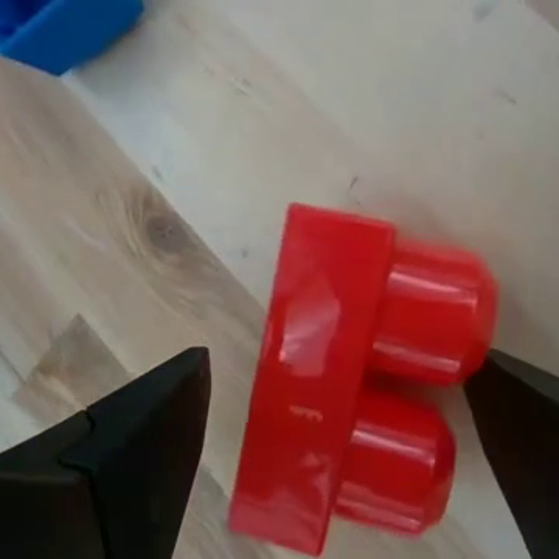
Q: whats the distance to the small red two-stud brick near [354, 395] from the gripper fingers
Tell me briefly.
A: Distance is 0.021 metres.
